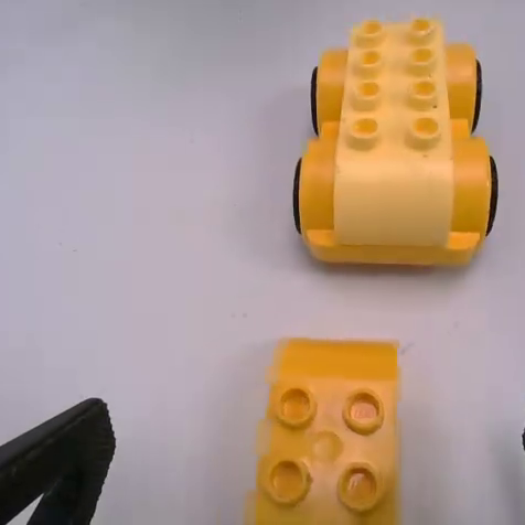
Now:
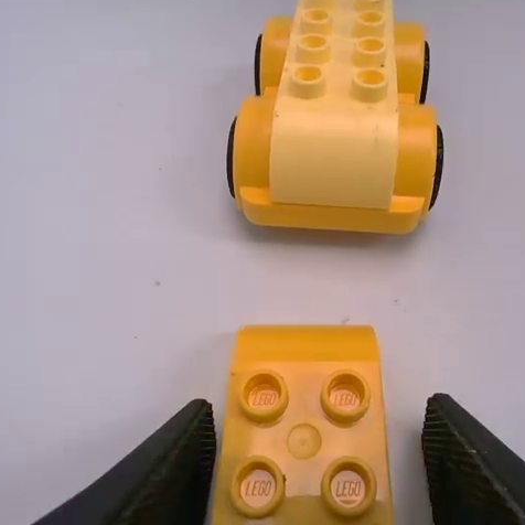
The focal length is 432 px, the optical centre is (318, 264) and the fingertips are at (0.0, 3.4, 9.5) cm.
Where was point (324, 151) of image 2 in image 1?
[383, 199]
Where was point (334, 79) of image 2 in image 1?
[390, 126]
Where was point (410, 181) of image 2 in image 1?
[466, 217]
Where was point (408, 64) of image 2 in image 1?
[460, 86]
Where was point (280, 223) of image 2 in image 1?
[343, 259]
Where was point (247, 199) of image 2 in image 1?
[314, 240]
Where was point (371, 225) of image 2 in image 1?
[428, 259]
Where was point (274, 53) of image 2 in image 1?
[330, 89]
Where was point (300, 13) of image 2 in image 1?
[354, 53]
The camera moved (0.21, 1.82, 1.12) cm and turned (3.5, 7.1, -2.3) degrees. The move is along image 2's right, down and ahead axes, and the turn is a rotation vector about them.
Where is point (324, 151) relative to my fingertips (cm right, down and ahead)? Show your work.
In image 1: (383, 199)
Lens distortion: small
With the camera's turn undone = (383, 199) rotated by (-3.5, -7.1, 2.3) degrees = (331, 228)
Disparity in y = 228 − 151 = 77 px
Pixels from centre = 228 − 264 = -36 px
Depth = (focal length × move down − pixels from centre × move ahead) / disparity = (432 × 1.82 − (-36) × 1.12) / 77 = (786.24 − (-40.32)) / 77 = 826.56 / 77 = 10.7 cm
Right of the camera = (x − centre x) × depth / focal length = (324 − 318) × 10.7 / 432 = 0.1 cm
Down from the camera = (y − centre y) × depth / focal length = (151 − 264) × 10.7 / 432 = -2.8 cm
From the fingertips = (right, down, depth) − fingertips = (0.1, -2.8, 10.7) − (0.0, 3.4, 9.5) = (0.1, -6.2, 1.2) cm
Is that point where the fingertips would close? no
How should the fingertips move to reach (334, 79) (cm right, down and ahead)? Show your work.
In image 1: (390, 126)
Lens distortion: small
With the camera's turn undone = (390, 126) rotated by (-3.5, -7.1, 2.3) degrees = (340, 158)
Disparity in y = 158 − 79 = 79 px
Pixels from centre = 158 − 264 = -106 px
Depth = (focal length × move down − pixels from centre × move ahead) / disparity = (432 × 1.82 − (-106) × 1.12) / 79 = (786.24 − (-118.72)) / 79 = 904.96 / 79 = 11.5 cm
Right of the camera = (x − centre x) × depth / focal length = (334 − 318) × 11.5 / 432 = 0.4 cm
Down from the camera = (y − centre y) × depth / focal length = (79 − 264) × 11.5 / 432 = -4.9 cm
From the fingertips = (right, down, depth) − fingertips = (0.4, -4.9, 11.5) − (0.0, 3.4, 9.5) = (0.4, -8.3, 2.0) cm
Is that point where the fingertips would close? no
